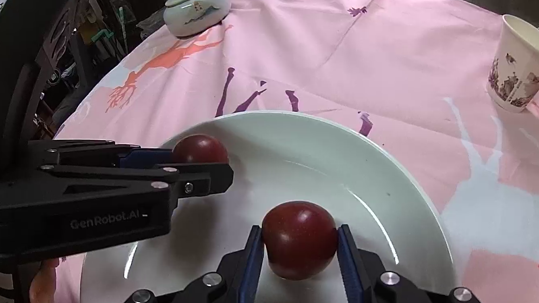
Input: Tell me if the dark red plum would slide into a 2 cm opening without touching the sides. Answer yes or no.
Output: No
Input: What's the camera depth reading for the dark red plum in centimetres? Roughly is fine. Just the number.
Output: 11
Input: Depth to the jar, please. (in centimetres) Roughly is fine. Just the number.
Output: 34
